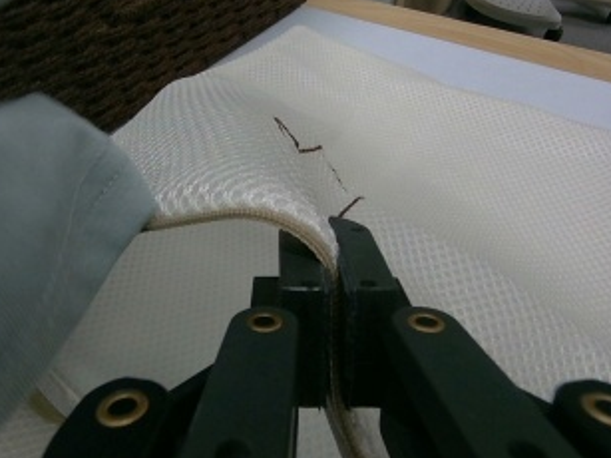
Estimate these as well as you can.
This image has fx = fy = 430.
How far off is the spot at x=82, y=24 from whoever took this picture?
approx. 24.4 cm

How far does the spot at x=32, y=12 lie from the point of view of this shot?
approx. 21.9 cm

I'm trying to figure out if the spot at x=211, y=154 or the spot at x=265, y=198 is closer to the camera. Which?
the spot at x=265, y=198

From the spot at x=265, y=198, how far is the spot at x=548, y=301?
approx. 16.3 cm

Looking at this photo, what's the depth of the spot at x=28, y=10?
approx. 21.7 cm

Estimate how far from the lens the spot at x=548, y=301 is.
approx. 20.0 cm

